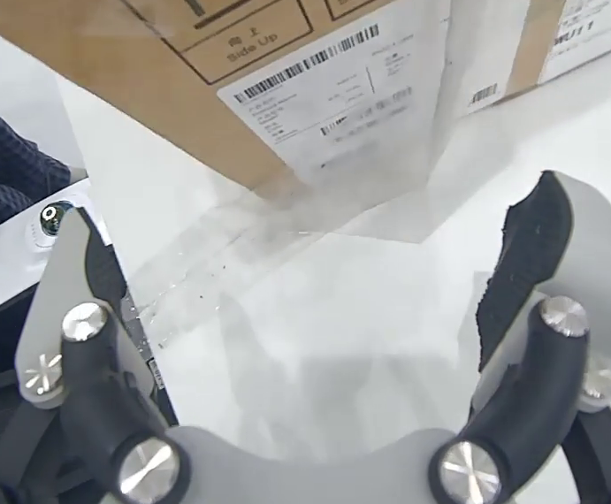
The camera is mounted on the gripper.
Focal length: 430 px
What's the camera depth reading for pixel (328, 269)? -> Somewhere near 204 millimeters.
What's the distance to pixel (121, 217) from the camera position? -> Looks like 250 millimeters.
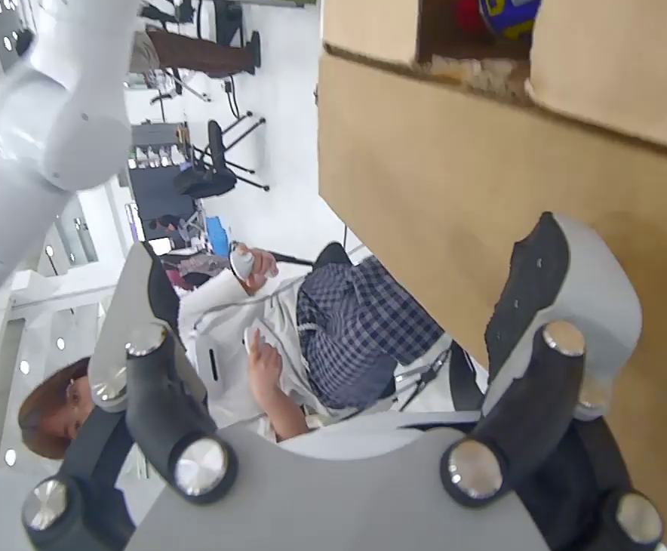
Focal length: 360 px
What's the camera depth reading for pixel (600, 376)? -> Somewhere near 78 millimeters.
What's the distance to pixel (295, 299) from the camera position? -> Looks like 992 millimeters.
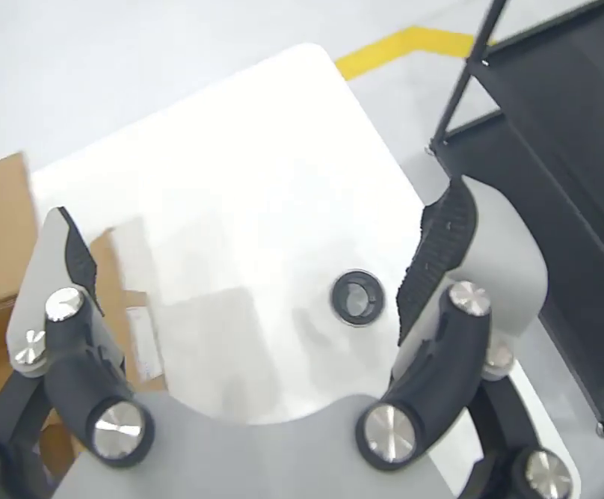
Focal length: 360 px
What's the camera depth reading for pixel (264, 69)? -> Somewhere near 464 millimeters.
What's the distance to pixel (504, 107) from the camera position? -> Looks like 651 millimeters.
